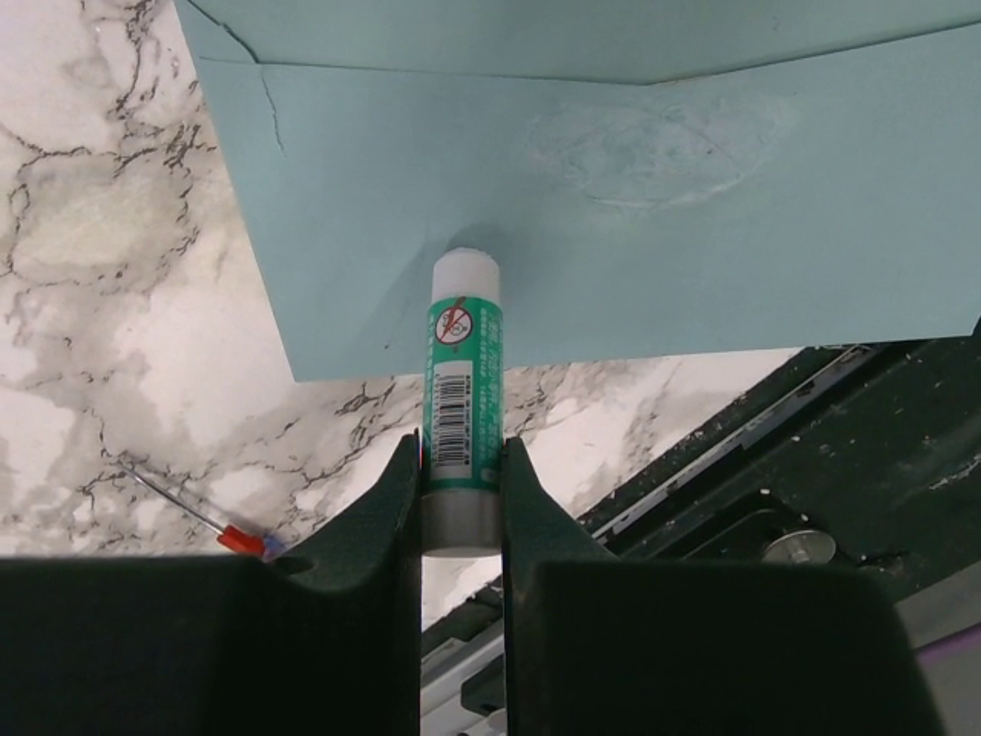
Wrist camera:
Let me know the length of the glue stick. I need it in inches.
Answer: Approximately 2.9 inches.
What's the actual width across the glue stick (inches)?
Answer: Approximately 0.7 inches.
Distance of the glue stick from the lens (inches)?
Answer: Approximately 5.5 inches.
